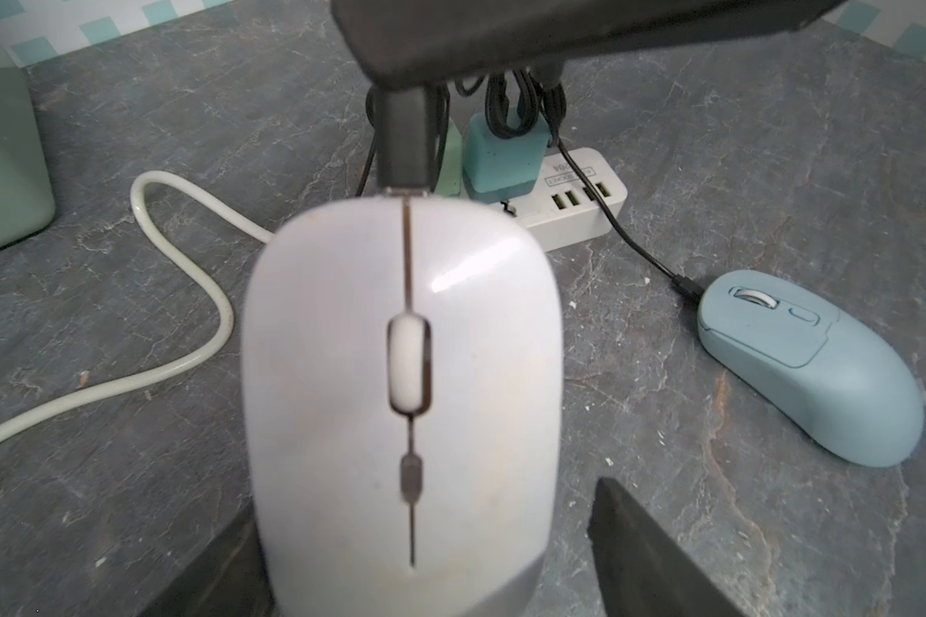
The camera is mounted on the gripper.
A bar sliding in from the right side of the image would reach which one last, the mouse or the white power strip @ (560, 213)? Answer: The white power strip
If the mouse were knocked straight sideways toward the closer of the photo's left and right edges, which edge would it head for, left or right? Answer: Right
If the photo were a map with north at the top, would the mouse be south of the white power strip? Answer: Yes
